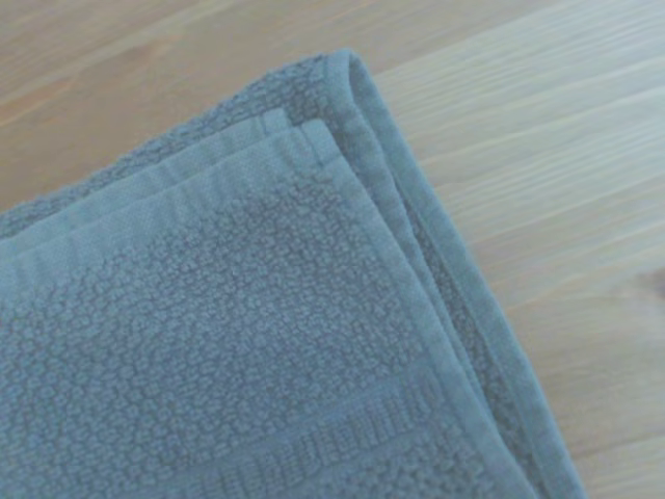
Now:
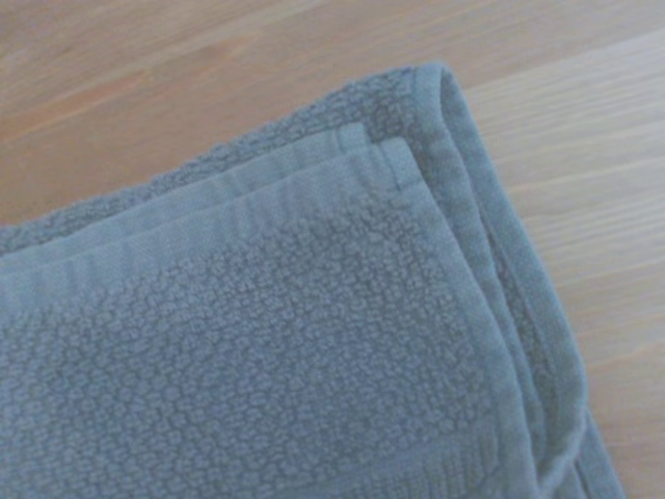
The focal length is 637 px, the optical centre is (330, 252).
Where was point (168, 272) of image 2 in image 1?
[113, 261]
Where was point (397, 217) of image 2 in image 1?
[321, 191]
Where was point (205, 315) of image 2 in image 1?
[151, 296]
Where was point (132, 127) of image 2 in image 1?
[65, 130]
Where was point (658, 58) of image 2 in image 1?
[542, 34]
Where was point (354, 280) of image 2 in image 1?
[288, 251]
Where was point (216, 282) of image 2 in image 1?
[160, 265]
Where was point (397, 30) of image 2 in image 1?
[310, 23]
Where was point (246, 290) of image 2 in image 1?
[189, 270]
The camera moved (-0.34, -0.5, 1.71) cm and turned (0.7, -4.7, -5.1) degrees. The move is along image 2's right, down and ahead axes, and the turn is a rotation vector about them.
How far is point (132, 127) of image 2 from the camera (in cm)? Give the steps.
In image 1: (65, 130)
Lens distortion: small
With the camera's turn undone = (65, 130) rotated by (-0.7, 4.7, 5.1) degrees = (136, 121)
Parallax in y = 121 - 127 = -6 px, too small to triangulate
Estimated depth ≈ 23.2 cm
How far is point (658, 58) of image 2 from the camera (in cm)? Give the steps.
In image 1: (542, 34)
Lens distortion: small
With the camera's turn undone = (542, 34) rotated by (-0.7, 4.7, 5.1) degrees = (620, 58)
Parallax in x = 620 - 658 = -38 px
Pixels from centre = 620 - 330 = 290 px
Depth = (focal length * move right - pixels from centre * move ahead) / parallax = (637 * (-0.34) - 290 * 1.71) / (-38) = (-216.58 - 495.9) / (-38) = -712.48 / (-38) = 18.7 cm
